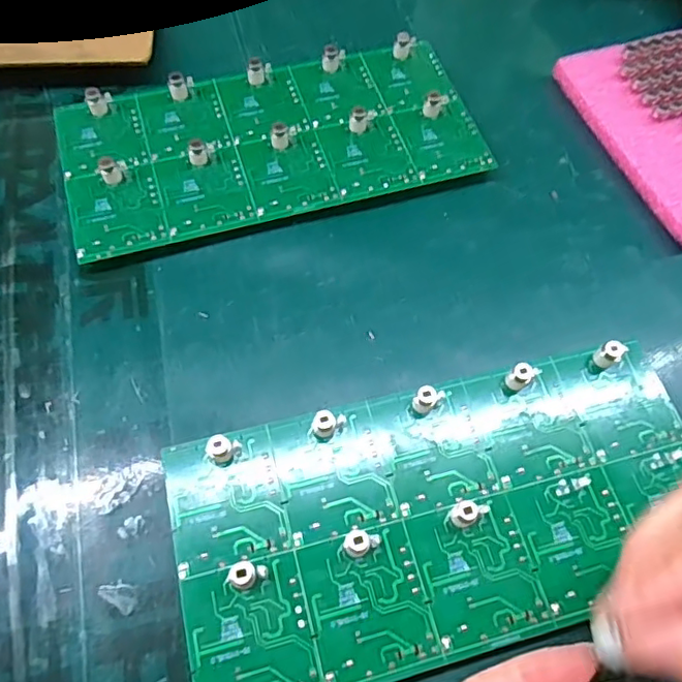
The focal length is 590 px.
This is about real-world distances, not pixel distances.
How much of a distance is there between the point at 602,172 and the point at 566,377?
143 mm

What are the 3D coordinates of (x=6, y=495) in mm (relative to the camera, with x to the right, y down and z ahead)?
(-141, 65, 247)

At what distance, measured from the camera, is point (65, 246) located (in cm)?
30.2

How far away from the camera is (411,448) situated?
0.257 meters

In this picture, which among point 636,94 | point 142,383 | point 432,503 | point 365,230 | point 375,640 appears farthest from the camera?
point 636,94

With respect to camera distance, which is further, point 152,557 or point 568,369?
point 568,369

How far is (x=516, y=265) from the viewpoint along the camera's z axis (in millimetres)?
312

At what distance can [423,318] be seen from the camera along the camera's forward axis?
0.295m

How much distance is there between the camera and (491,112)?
1.193ft

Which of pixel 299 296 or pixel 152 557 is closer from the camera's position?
pixel 152 557

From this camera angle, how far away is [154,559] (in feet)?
0.787

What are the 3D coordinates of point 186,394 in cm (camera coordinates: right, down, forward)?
(-7.1, 2.5, 27.1)

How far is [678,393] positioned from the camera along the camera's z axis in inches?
11.24

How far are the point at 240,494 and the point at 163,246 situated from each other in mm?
135

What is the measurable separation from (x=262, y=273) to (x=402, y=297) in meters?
0.073

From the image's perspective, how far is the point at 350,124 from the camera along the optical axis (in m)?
0.331

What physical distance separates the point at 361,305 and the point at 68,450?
0.495 ft

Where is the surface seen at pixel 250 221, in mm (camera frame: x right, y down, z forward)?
(-47, -62, 305)

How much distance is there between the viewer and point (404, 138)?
1.092 feet

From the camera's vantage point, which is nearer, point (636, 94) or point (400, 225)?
point (400, 225)

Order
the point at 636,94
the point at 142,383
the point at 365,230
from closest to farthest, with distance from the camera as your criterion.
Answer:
the point at 142,383 < the point at 365,230 < the point at 636,94

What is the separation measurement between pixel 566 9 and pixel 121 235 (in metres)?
0.355

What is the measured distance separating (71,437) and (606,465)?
23.6 centimetres
